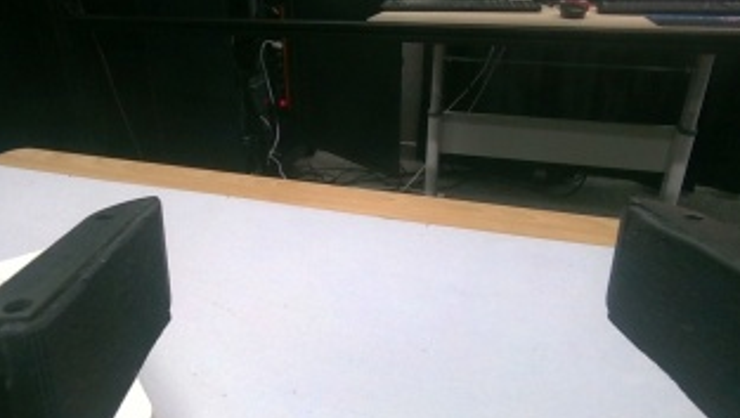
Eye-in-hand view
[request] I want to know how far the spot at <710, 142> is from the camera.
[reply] Close to 2.20 metres.
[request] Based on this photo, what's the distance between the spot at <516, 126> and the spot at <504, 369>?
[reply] Estimated: 1.58 metres.
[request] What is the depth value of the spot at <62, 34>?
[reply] Roughly 1.23 metres from the viewpoint.
